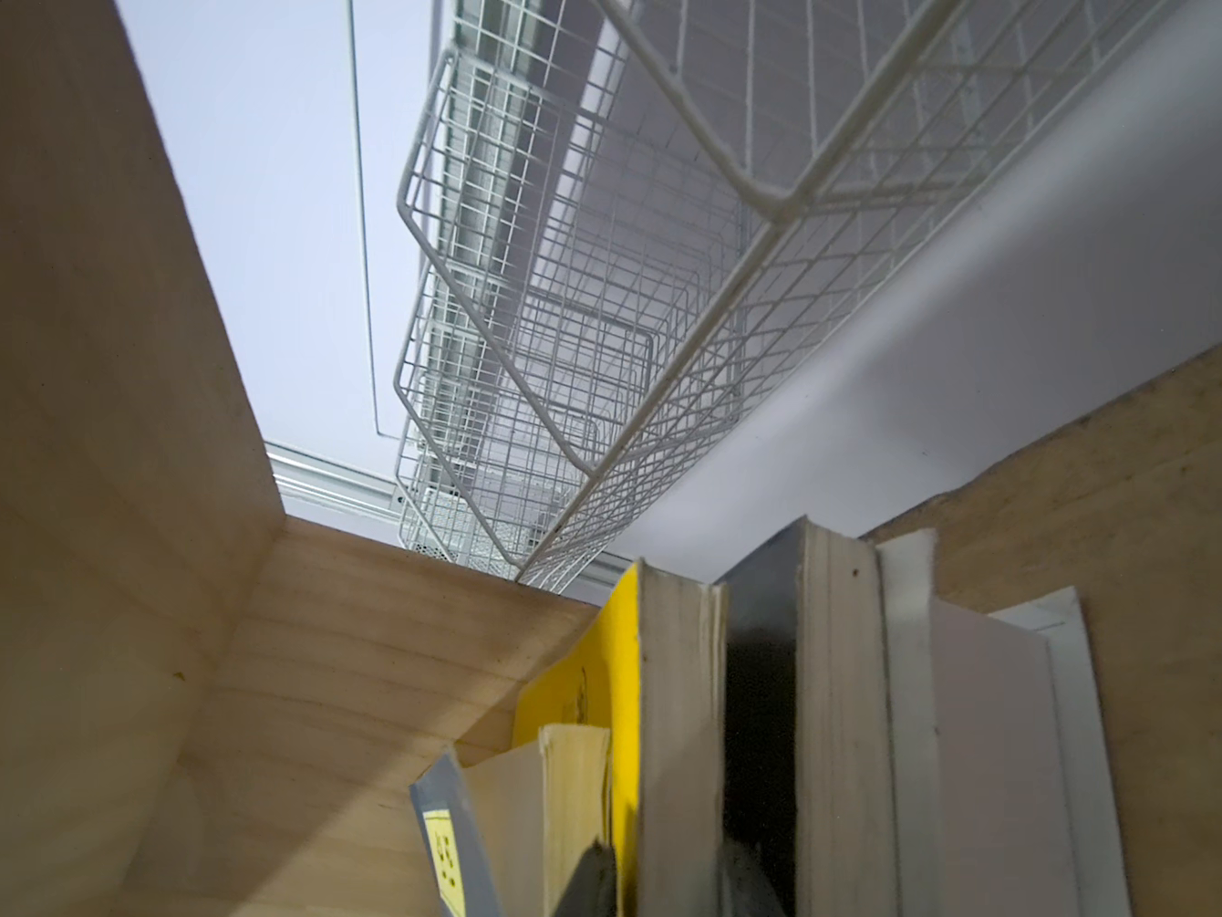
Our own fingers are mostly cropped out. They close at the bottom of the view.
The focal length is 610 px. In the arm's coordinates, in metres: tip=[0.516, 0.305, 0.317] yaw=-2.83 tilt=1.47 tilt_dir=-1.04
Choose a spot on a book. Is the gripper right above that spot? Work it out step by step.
Book: pixel (638, 674)
Going straight down, the gripper lands at: (655, 877)
Offset right in the picture: about 0.029 m (measured parallel to the ground, though from here the point appears left of the landing spot)
Offset up in the picture: about 0.012 m
Picture right, in the arm's axes = (cos(yaw), sin(yaw)) = (cos(-2.83), sin(-2.83)) = (-0.952, -0.307)
Picture up, in the arm's axes = (-sin(yaw), cos(yaw)) = (0.307, -0.952)
Move = offset right * picture right + offset up * picture up = 0.029 * (-0.952, -0.307) + 0.012 * (0.307, -0.952) = (-0.024, -0.020) m
Goal = tip + move = (0.516, 0.305) + (-0.024, -0.020) = (0.492, 0.285) m
Length of the move = sqrt((-0.024)^2 + (-0.020)^2) = 0.031 m
Lined up (within 0.02 m)? 0.031 >= 0.02, so no
